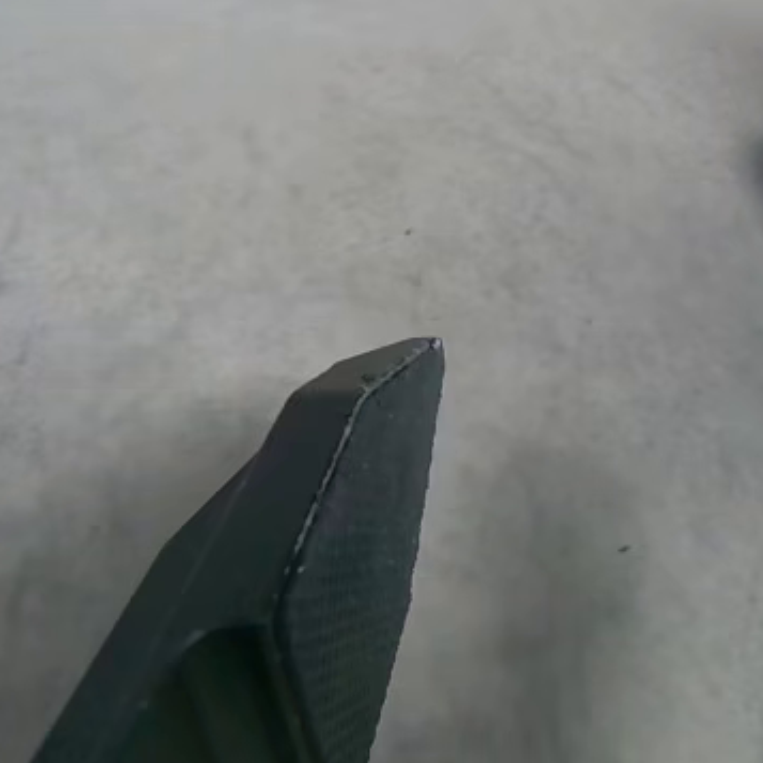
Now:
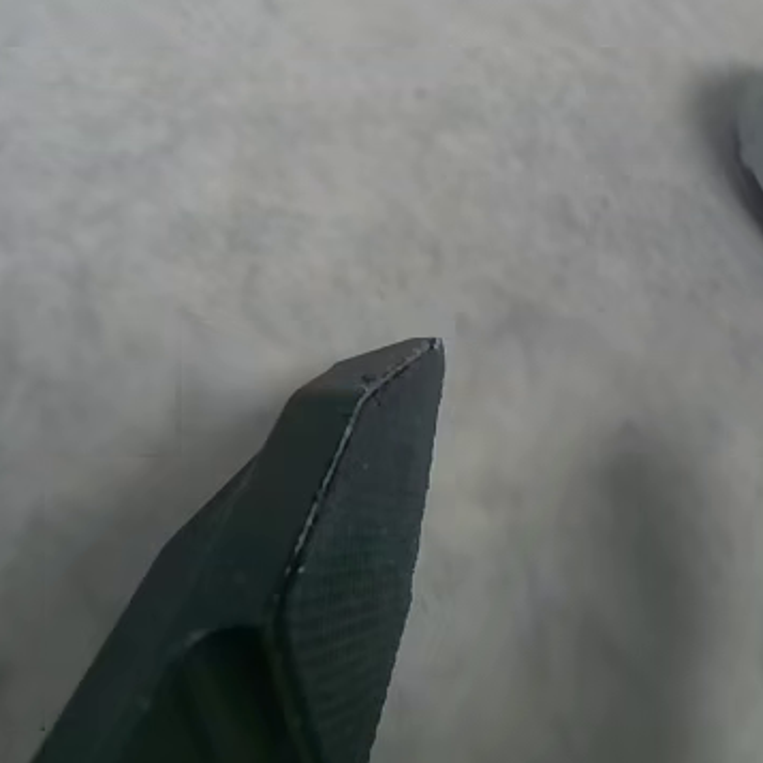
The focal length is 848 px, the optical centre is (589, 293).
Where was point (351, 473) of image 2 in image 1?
on the gripper
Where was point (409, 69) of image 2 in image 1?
[393, 204]
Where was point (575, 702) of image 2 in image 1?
out of view
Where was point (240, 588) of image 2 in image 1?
on the gripper
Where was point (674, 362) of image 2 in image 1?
[667, 474]
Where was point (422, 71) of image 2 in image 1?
[405, 205]
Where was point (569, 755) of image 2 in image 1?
out of view
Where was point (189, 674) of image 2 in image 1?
on the gripper
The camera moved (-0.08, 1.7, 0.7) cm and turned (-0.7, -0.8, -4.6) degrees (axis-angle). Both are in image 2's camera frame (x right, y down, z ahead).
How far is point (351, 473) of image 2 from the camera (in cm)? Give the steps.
Same point in image 1: it moves with the camera, so can't triangulate
Depth ≈ 6.9 cm
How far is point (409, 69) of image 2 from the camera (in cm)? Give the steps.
Same point in image 1: (393, 204)
Lens distortion: small
Without the rotation = (393, 204) rotated by (0.7, 0.8, 4.6) degrees = (413, 179)
Shift in y = 179 - 69 = 110 px
Pixels from centre = 179 - 293 = -114 px
Depth = (focal length * move down - pixels from centre * move ahead) / shift = (848 * 1.7 - (-114) * 0.7) / 110 = (1441.6 - (-79.8)) / 110 = 1521.4 / 110 = 13.8 cm
